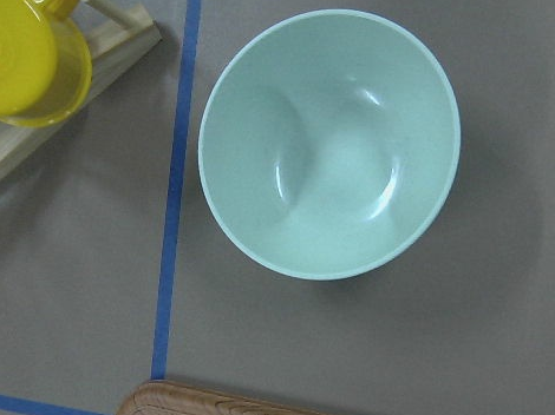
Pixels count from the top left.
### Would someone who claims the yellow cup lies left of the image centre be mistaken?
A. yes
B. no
B.

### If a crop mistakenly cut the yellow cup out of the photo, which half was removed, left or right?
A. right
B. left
B.

